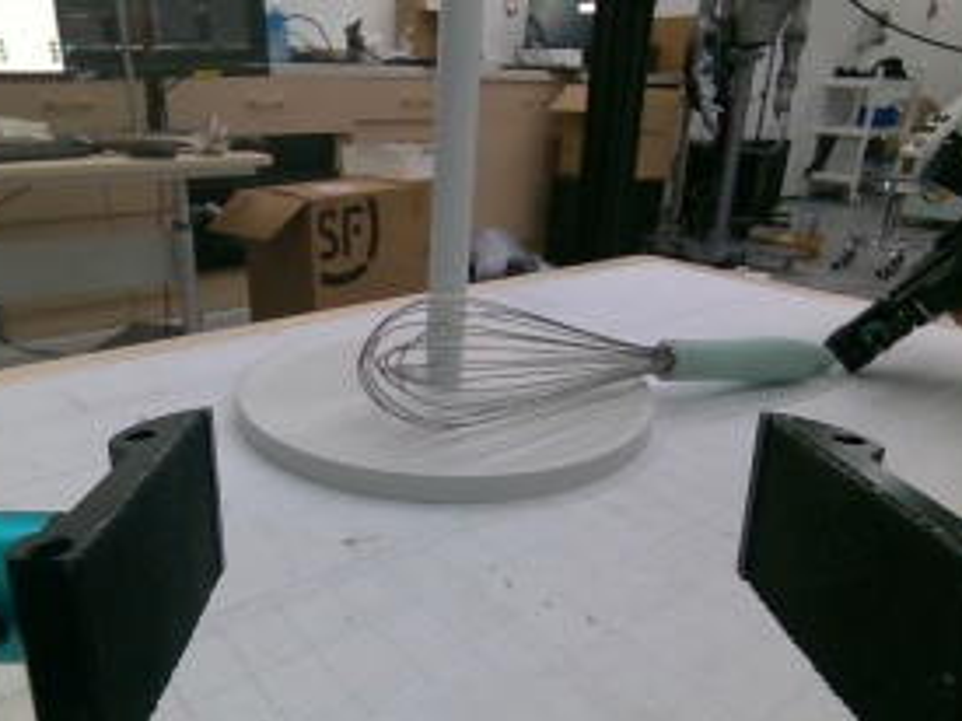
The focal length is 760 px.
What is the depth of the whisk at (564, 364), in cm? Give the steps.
True size ≈ 27.2 cm
Edge pixels: (358, 364), (830, 364)
Apparent size = 830 - 358 = 472 px
Distance from the camera = focal length · true size / apparent size = 760 · 27.2 / 472 = 43.8 cm
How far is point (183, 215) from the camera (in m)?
1.952
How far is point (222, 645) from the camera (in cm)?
22.6
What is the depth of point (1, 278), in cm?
183.5
